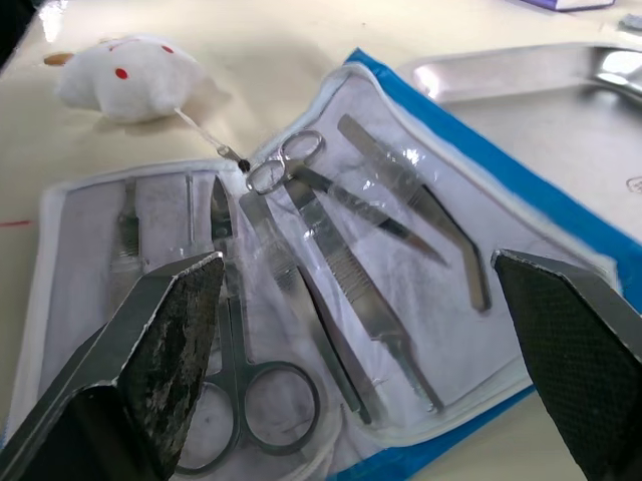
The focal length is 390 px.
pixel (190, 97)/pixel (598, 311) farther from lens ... pixel (190, 97)
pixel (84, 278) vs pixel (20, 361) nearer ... pixel (20, 361)
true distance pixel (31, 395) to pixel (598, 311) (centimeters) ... 13.9
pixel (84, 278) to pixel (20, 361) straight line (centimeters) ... 3.3
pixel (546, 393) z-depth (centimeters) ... 8.1
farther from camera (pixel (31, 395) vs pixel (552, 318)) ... pixel (31, 395)
